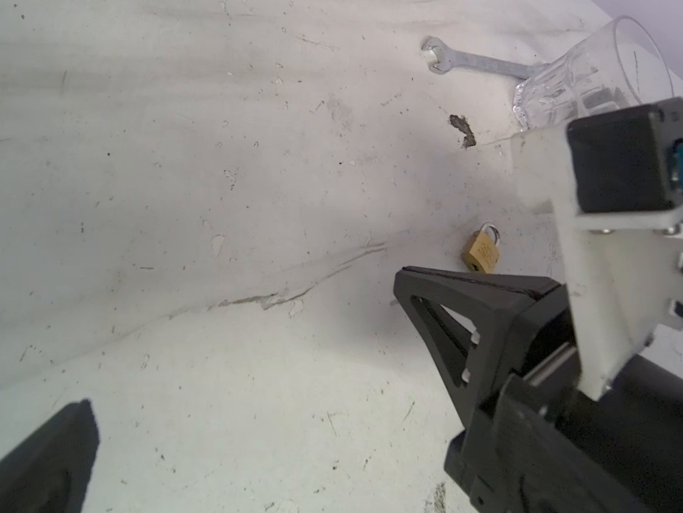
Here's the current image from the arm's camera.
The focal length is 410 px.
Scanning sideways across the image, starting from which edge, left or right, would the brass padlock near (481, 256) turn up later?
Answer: left
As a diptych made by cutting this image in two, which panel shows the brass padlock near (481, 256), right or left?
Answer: right
